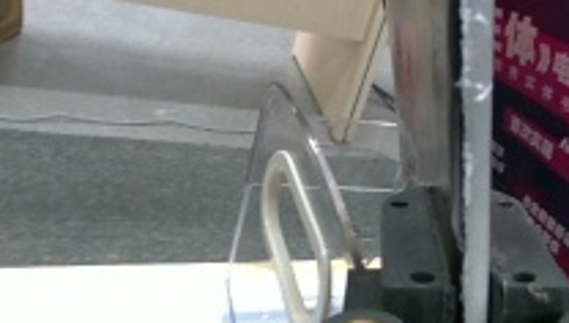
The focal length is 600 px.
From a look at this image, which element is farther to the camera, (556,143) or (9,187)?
(9,187)

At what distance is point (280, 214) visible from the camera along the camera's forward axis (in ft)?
0.801

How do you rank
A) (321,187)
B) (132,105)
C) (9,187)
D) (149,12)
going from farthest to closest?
(149,12)
(132,105)
(9,187)
(321,187)

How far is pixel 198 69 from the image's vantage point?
198.3 cm

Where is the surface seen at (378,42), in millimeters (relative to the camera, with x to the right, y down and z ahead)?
(264, -327, 1635)

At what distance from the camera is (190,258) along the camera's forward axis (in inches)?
50.87

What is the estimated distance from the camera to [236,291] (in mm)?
336

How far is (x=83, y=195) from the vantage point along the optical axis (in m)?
1.377

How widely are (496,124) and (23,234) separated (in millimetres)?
1196

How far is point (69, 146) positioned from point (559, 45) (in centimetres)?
145.8

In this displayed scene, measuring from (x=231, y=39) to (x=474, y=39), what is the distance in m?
2.203

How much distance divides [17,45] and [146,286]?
1663 millimetres

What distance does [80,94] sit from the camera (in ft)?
5.577

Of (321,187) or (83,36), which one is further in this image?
(83,36)

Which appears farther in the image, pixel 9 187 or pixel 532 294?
pixel 9 187

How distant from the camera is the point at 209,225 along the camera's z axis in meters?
1.391

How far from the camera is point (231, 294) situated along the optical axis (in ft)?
1.113

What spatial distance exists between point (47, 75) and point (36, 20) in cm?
31.6

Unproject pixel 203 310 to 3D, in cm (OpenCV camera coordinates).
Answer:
(-4.2, 8.2, 33.3)

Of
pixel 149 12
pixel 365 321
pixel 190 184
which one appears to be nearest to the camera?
pixel 365 321

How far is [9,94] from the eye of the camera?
5.316 ft

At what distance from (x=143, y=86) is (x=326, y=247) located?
66.43 inches

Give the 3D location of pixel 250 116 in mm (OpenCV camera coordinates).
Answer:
(-91, -131, 1820)
